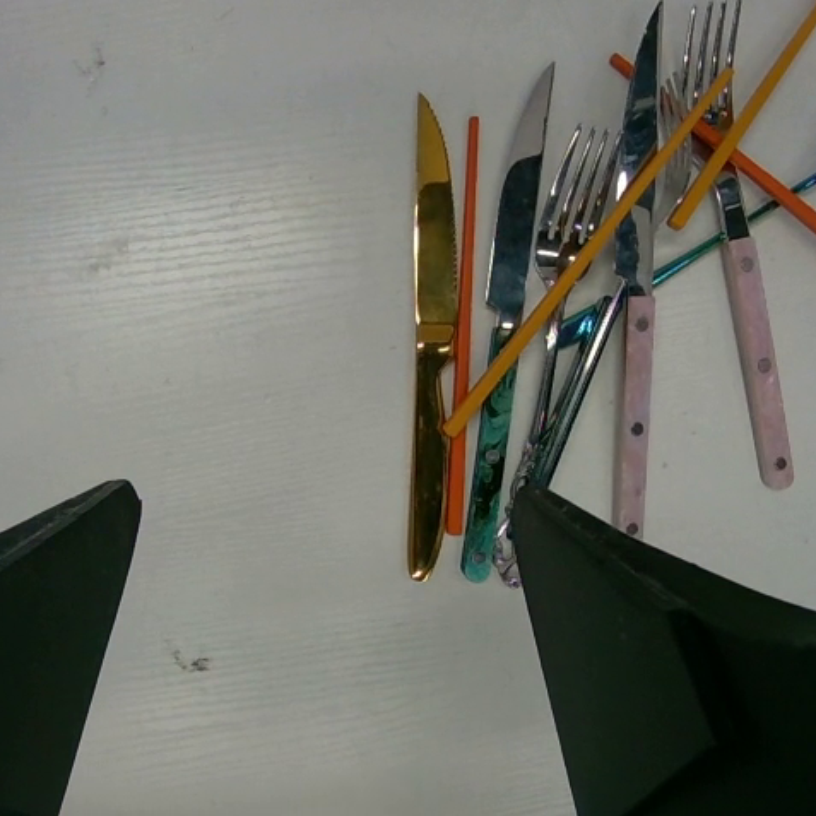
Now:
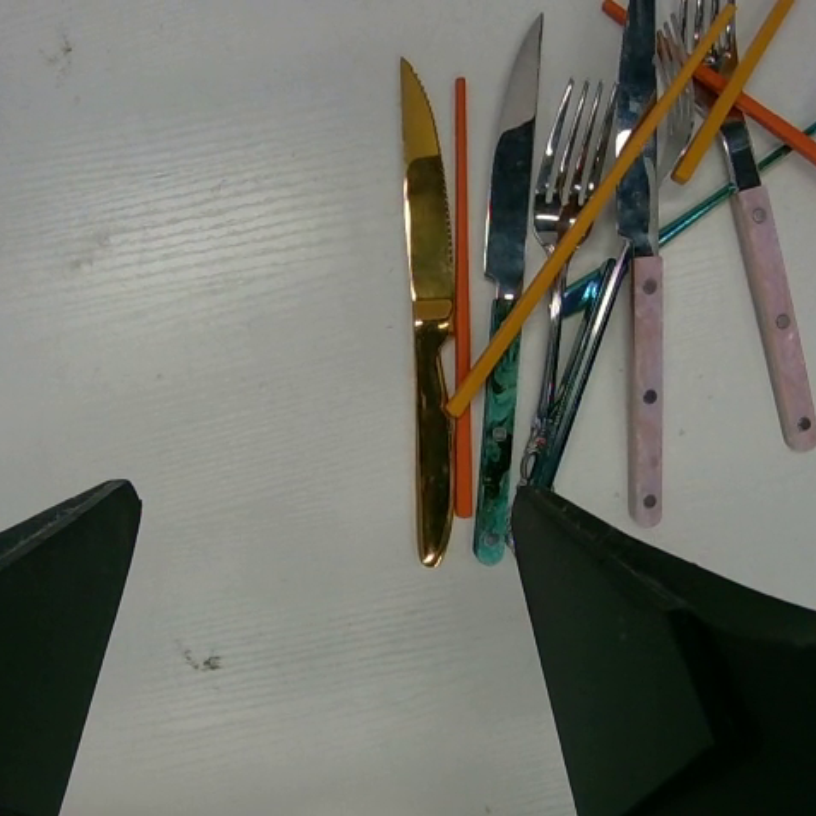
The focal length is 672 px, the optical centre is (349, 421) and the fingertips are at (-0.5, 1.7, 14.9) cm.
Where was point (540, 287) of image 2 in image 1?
[538, 318]
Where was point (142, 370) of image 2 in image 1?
[151, 374]
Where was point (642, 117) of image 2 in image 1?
[643, 165]
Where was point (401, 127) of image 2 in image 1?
[415, 158]
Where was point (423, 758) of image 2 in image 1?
[401, 769]
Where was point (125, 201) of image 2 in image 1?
[146, 210]
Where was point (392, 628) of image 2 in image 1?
[378, 639]
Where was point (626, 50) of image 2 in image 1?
[631, 101]
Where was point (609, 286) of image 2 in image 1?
[604, 322]
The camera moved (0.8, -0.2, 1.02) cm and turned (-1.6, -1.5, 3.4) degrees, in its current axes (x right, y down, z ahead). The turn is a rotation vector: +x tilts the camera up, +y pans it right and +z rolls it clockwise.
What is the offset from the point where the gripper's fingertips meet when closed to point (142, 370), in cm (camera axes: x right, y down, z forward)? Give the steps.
Same point in image 1: (151, 374)
Lens distortion: small
With the camera's turn undone = (151, 374) rotated by (1.6, 1.5, -3.4) degrees = (167, 367)
Parallax in x = 167 - 142 = 25 px
Pixels from centre = 167 - 349 = -182 px
Depth = (focal length * move right - pixels from centre * move ahead) / parallax = (672 * 0.8 - (-182) * 1.02) / 25 = (537.6 - (-185.64)) / 25 = 723.24 / 25 = 28.9 cm
Right of the camera = (x - centre x) * depth / focal length = (142 - 349) * 28.9 / 672 = -8.9 cm
Down from the camera = (y - centre y) * depth / focal length = (370 - 421) * 28.9 / 672 = -2.2 cm
From the fingertips = (right, down, depth) - fingertips = (-8.9, -2.2, 28.9) - (-0.5, 1.7, 14.9) = (-8.4, -3.9, 14.0) cm
Between the fingers? no
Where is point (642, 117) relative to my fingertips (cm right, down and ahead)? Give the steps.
Same point in image 1: (643, 165)
Lens distortion: small
With the camera's turn undone = (643, 165) rotated by (1.6, 1.5, -3.4) degrees = (651, 122)
Parallax in x = 651 - 642 = 9 px, too small to triangulate
Depth by eye: about 26.4 cm
Right of the camera: about 11.7 cm
Down from the camera: about -12.1 cm
From the fingertips = (right, down, depth) - fingertips = (11.7, -12.1, 26.4) - (-0.5, 1.7, 14.9) = (12.2, -13.8, 11.5) cm
Between the fingers? no
